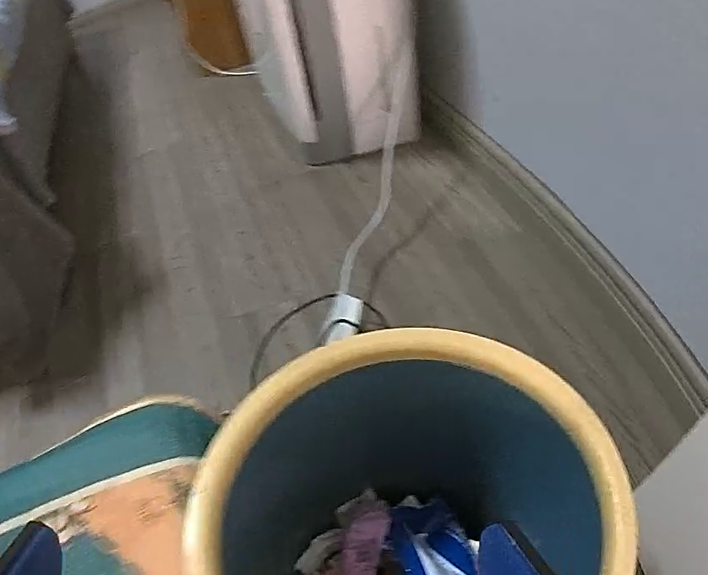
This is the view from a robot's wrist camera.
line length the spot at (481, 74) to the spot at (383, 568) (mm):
754
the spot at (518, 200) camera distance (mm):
832
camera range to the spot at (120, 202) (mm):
988
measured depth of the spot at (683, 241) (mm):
517
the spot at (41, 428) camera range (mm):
623
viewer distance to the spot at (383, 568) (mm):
419
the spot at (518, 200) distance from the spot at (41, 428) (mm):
819
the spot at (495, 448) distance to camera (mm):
378
